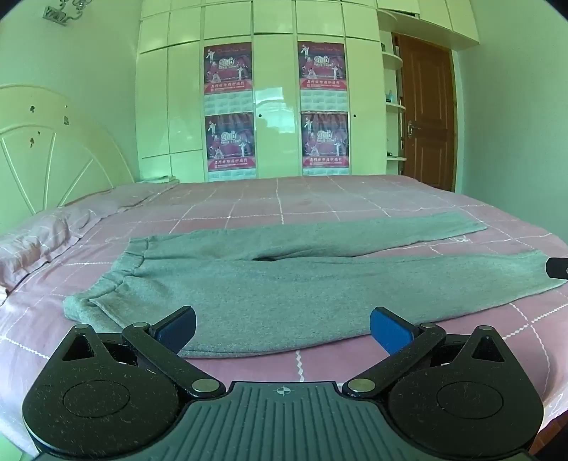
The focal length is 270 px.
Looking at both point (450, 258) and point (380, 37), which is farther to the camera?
point (380, 37)

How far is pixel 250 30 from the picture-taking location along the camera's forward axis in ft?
5.19

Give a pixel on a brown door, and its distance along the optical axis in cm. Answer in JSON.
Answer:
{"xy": [430, 113], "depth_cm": 230.6}

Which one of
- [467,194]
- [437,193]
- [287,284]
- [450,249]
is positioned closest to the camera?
[287,284]

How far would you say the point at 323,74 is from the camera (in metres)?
1.77

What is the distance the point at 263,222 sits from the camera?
698 mm

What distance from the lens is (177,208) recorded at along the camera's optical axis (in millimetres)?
887

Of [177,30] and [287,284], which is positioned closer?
[287,284]

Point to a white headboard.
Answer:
[54,153]

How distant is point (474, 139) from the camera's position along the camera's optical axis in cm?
226.7

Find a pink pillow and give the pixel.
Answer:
(32, 244)

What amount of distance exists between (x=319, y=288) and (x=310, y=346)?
106 millimetres

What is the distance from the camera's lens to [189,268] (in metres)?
0.41

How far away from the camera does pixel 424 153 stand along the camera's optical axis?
2469 mm

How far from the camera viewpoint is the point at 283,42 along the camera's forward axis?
1647 millimetres

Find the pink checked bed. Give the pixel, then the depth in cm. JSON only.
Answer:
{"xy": [319, 198], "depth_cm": 91.1}

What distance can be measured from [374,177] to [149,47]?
206.3 cm

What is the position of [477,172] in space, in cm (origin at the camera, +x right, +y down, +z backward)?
(217.2, -84.0, -233.8)

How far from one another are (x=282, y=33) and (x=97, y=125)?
4.983 ft

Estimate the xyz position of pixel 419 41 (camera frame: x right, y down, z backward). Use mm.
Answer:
(1479, -2242, -1970)

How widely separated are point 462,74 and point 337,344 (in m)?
3.43
